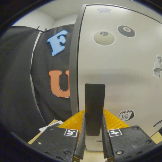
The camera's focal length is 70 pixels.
Need to know the nearer one: point <78, 79> or the black door handle at <94, 105>. Answer in a sentence.
=> The black door handle at <94, 105> is closer to the camera.
What distance is the white shoe cabinet door at <130, 74> from the camera at? Tell me briefly.
=> 12.4cm or so.
What depth does the camera see point <38, 82> at? Tell me briefly.
=> About 74.9cm.
Distance of point <106, 29> from the lens? Tell me briefly.
=> Depth: 12.4cm.
